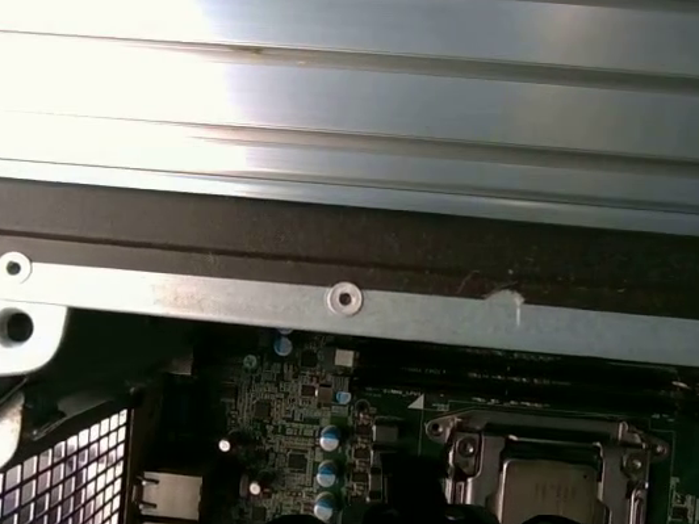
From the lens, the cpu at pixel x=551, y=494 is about 21 cm away.
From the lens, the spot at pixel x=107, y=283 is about 8 cm away.
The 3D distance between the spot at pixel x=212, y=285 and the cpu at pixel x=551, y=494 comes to 19 cm.
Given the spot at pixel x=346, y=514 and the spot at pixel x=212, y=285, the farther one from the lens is the spot at pixel x=346, y=514.
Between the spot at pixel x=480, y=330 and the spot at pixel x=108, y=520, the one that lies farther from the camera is the spot at pixel x=108, y=520.
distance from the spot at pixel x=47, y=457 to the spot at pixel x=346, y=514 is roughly 12 cm
